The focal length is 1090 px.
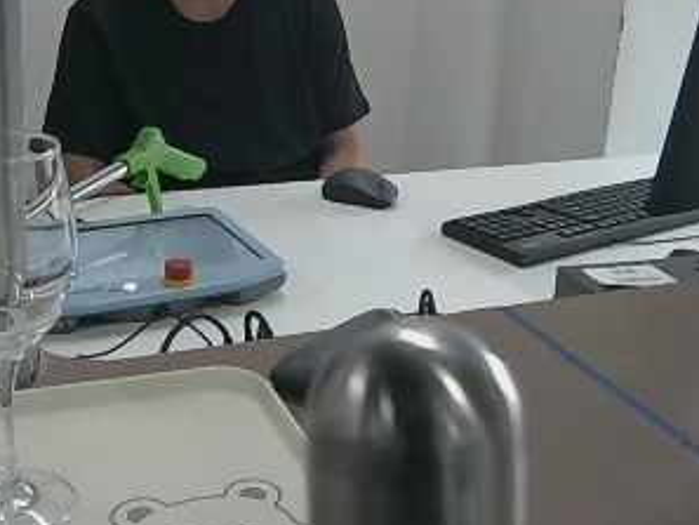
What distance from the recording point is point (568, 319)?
2.850ft

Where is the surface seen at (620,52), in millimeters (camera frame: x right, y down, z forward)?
(591, -458, 2380)

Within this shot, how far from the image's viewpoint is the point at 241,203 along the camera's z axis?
4.744 feet

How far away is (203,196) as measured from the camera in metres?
1.46

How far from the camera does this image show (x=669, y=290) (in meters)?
0.94

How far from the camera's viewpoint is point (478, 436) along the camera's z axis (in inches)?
4.79

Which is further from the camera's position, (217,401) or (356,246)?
(356,246)

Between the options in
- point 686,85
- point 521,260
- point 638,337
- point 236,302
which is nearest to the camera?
point 638,337

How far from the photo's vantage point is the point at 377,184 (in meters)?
1.49

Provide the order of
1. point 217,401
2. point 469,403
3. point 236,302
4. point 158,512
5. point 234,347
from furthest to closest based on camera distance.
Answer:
point 236,302
point 234,347
point 217,401
point 158,512
point 469,403

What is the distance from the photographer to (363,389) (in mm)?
124

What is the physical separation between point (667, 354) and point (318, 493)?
28.69 inches

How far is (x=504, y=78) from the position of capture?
268.8 centimetres

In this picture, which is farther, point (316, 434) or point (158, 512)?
point (158, 512)

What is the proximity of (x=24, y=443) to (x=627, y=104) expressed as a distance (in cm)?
202.7

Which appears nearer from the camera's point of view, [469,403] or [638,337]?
[469,403]

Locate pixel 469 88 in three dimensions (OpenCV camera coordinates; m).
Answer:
(0.308, -0.447, 2.794)

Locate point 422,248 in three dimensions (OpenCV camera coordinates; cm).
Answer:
(8.8, -1.7, 131.6)

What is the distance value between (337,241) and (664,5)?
4.559 feet

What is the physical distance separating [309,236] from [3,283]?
2.711ft

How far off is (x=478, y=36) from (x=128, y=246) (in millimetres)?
1730

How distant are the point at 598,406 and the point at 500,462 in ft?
2.07

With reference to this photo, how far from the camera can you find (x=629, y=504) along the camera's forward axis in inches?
24.41
